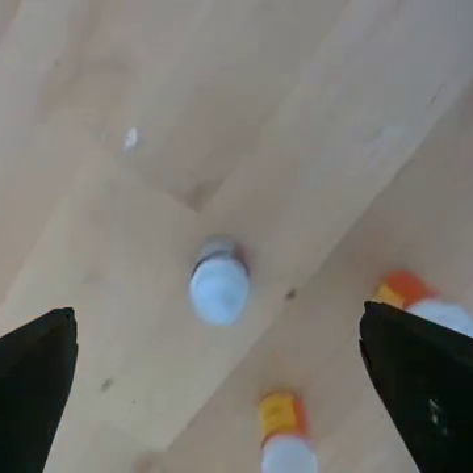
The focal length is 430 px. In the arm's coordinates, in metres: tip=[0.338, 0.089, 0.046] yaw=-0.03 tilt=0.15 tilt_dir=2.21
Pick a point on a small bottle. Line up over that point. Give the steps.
Small bottle: at (218, 284)
Going straight down, the gripper lands at: (216, 294)
Offset right in the picture ≈ 0.001 m
Offset up in the picture ≈ 0.003 m
Picture right, in the arm's axes = (cos(yaw), sin(yaw)) = (cos(-0.03), sin(-0.03)) = (1.000, -0.030)
Picture up, in the arm's axes = (-sin(yaw), cos(yaw)) = (0.030, 1.000)
Move = offset right * picture right + offset up * picture up = 0.001 * (1.000, -0.030) + 0.003 * (0.030, 1.000) = (0.001, 0.003) m
Goal = tip + move = (0.338, 0.089) + (0.001, 0.003) = (0.339, 0.092) m
Length of the move = sqrt(0.001^2 + 0.003^2) = 0.003 m
Lined up before moving (within 0.02 m)? 0.003 < 0.02, so yes
